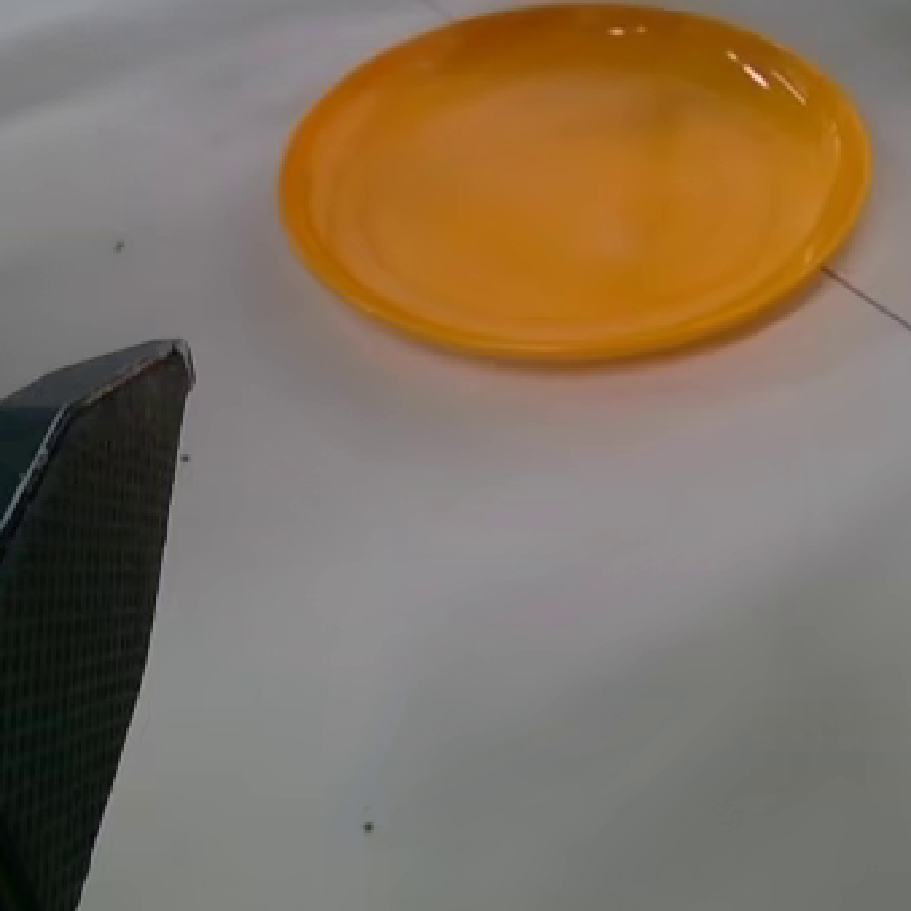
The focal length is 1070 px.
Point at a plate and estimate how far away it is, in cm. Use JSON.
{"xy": [579, 173], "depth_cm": 38.3}
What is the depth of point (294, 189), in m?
0.370
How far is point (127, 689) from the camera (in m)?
0.087
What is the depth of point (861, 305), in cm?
31.6
